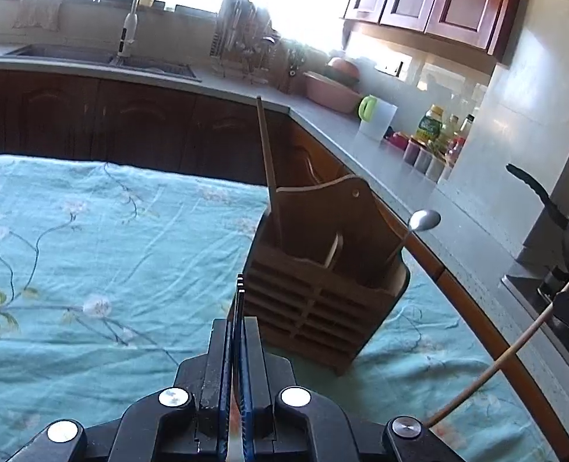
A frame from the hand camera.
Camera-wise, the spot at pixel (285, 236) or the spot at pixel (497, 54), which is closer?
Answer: The spot at pixel (285, 236).
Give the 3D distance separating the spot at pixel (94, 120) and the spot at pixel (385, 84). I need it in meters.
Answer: 1.363 m.
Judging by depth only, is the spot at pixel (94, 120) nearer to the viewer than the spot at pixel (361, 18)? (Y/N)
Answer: Y.
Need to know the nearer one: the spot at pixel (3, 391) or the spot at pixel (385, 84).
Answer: The spot at pixel (3, 391).
